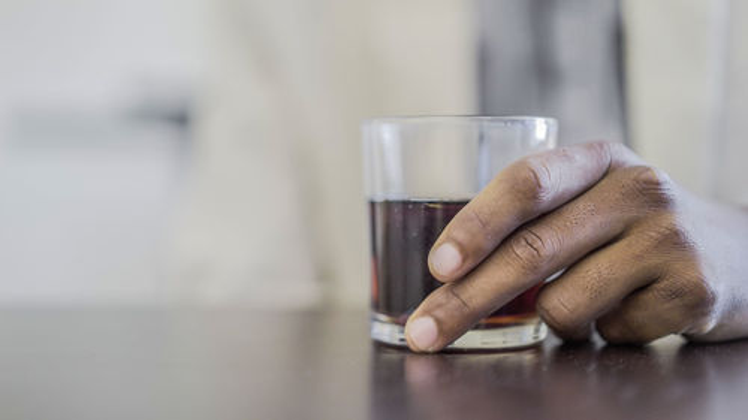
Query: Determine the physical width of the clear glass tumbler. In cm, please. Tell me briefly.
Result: 7.6cm, roughly.
